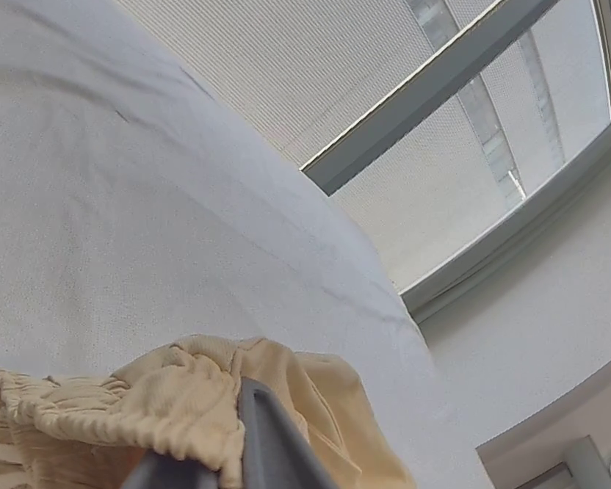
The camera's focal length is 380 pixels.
**Question:** Of the spot at (x=519, y=374) and the spot at (x=263, y=199), which has the smaller depth?
**Answer:** spot at (x=263, y=199)

**Question:** Of the spot at (x=144, y=99) and the spot at (x=200, y=47), which has the smaller depth?
**Answer:** spot at (x=144, y=99)

**Question:** Of the spot at (x=99, y=43) and the spot at (x=333, y=6), which has the smaller depth?
**Answer:** spot at (x=99, y=43)

